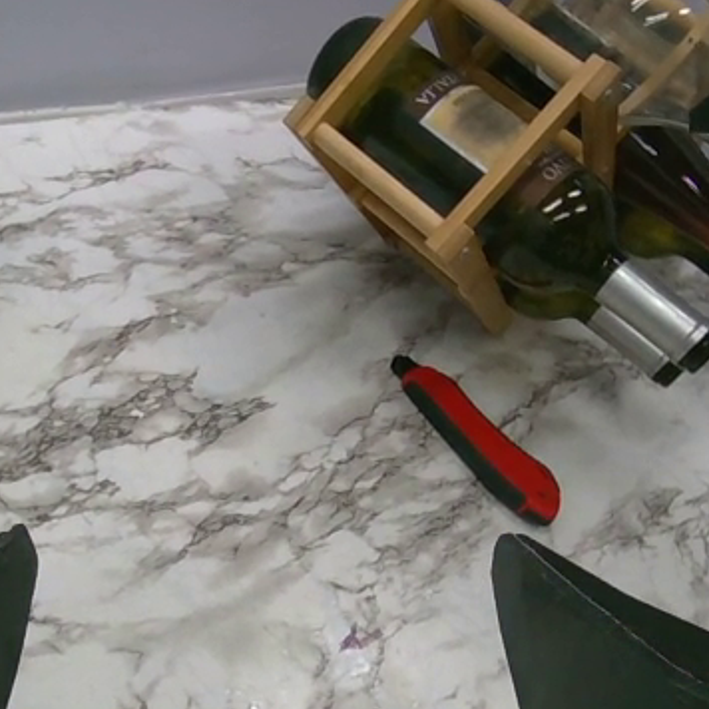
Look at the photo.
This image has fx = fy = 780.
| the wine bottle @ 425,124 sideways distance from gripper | right 0.080 metres |
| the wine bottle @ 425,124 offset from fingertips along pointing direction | 0.350 metres |
